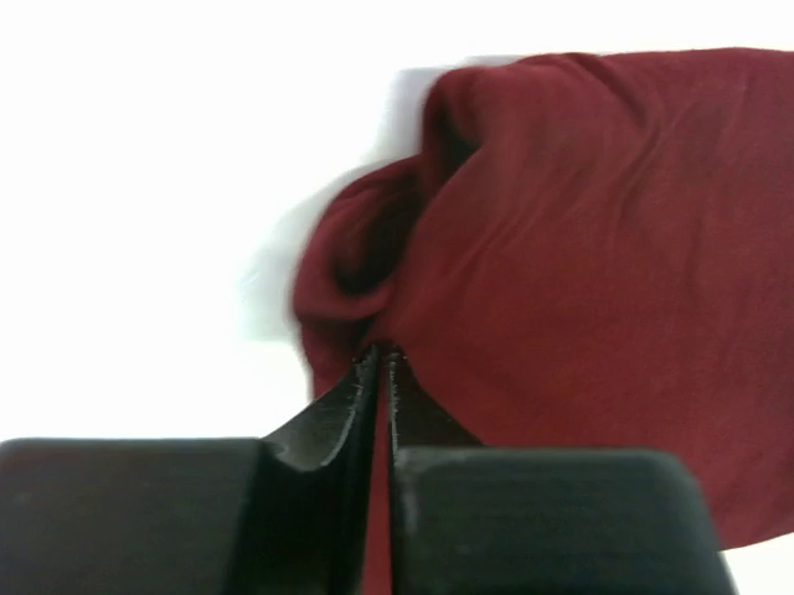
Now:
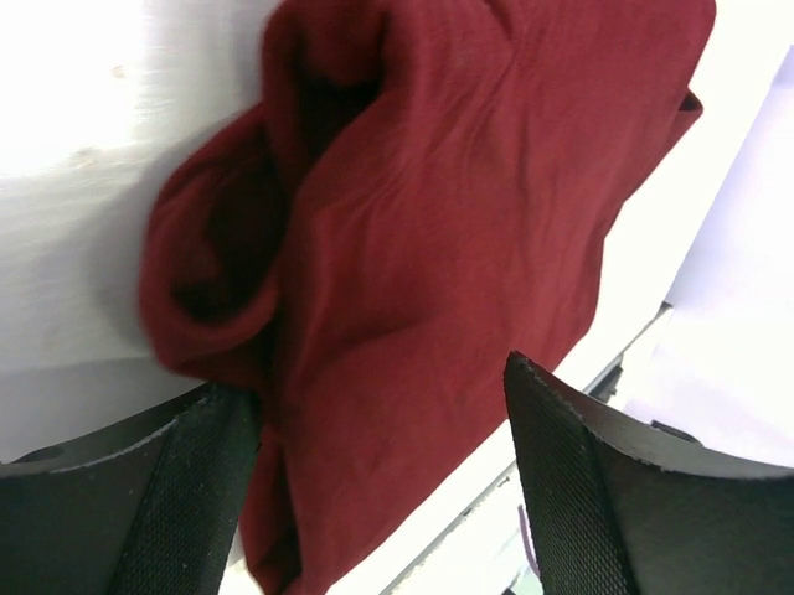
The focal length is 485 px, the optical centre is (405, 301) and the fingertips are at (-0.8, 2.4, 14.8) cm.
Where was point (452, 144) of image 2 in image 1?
[578, 215]
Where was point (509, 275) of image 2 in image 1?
[660, 378]
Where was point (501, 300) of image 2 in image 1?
[643, 402]
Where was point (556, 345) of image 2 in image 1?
[743, 507]
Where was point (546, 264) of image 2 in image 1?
[724, 391]
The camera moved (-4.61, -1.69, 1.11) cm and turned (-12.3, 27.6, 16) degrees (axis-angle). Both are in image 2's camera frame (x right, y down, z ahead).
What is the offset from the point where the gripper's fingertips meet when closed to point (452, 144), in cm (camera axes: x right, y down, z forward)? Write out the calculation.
In image 1: (578, 215)
Lens distortion: small
Corrected for the turn = (578, 215) rotated by (12.3, -27.6, -16) degrees = (296, 93)
Shift in x = 296 - 452 = -156 px
Pixels from centre = 296 - 405 = -109 px
Depth = (focal length × move right - pixels from centre × move ahead) / shift = (485 × (-4.61) - (-109) × 1.11) / (-156) = (-2235.85 - (-120.99)) / (-156) = -2114.86 / (-156) = 13.6 cm
Right of the camera = (x - centre x) × depth / focal length = (452 - 405) × 13.6 / 485 = 1.3 cm
Down from the camera = (y - centre y) × depth / focal length = (144 - 301) × 13.6 / 485 = -4.4 cm
Offset = (right, down, depth) - fingertips = (1.3, -4.4, 13.6) - (-0.8, 2.4, 14.8) = (2.1, -6.8, -1.2) cm
Between the fingers? no
